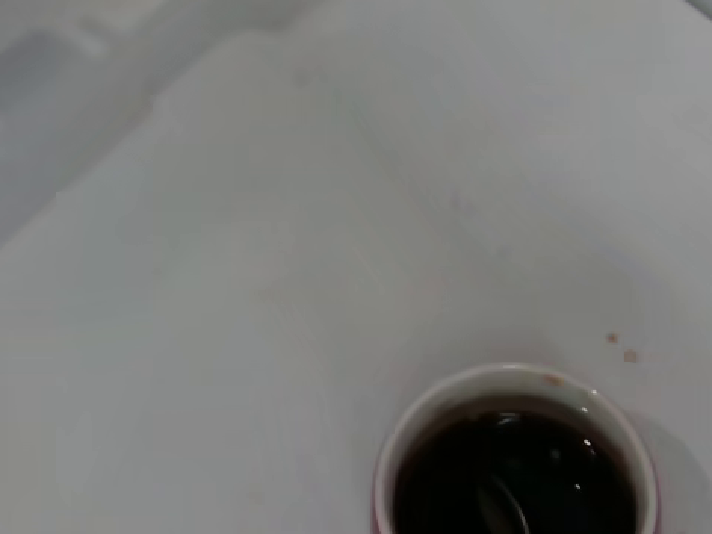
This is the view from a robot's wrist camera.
Please tell me whether the cup seen at x=384, y=496 or the spot at x=12, y=271 is farther from the camera.
Answer:
the spot at x=12, y=271
Which would the camera see as farther away: the spot at x=222, y=62 or the spot at x=206, y=325?
Answer:
the spot at x=222, y=62
How far off is the spot at x=392, y=280 from whoever took this picture? Use centimeters.
Answer:
39.3 centimeters
Camera-to-spot at x=295, y=176 range? Use centimeters.
Answer:
42.8 centimeters
Find the distance between the spot at x=222, y=44 and the camera. Use centimeters.
Answer:
47.7 centimeters
